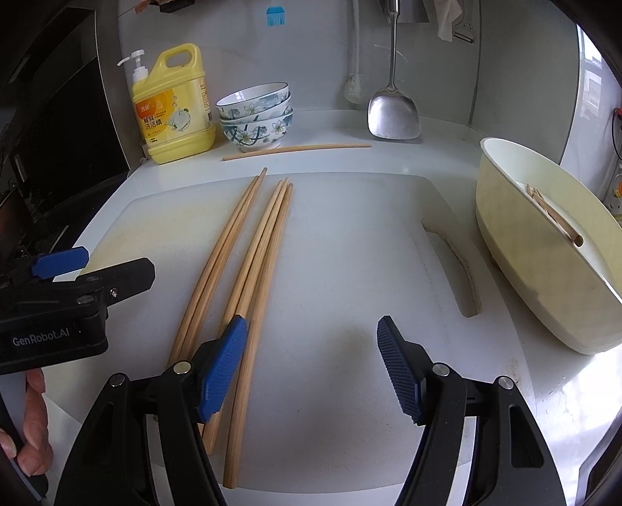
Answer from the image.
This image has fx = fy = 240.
Q1. am i right that pixel (x=167, y=319) is further from camera than pixel (x=471, y=237)
A1. no

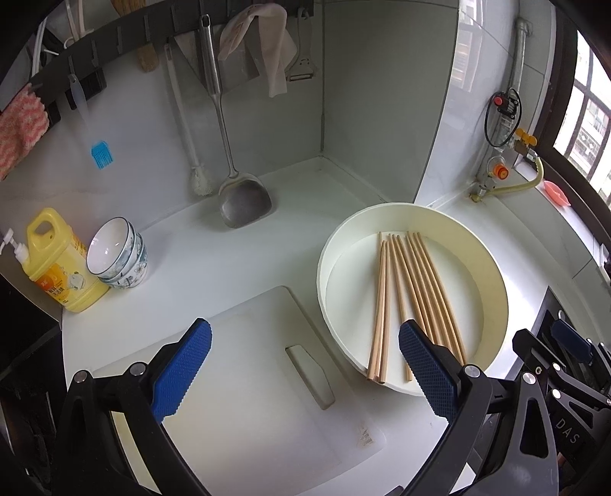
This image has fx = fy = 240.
Q2. am i right that pixel (x=254, y=279) is further from camera than pixel (x=349, y=321)
A2. yes

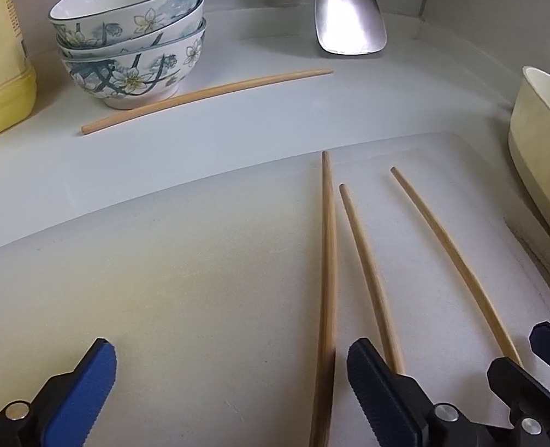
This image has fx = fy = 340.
Q3. am i right that pixel (x=172, y=316) is further from camera than pixel (x=334, y=76)
A3. no

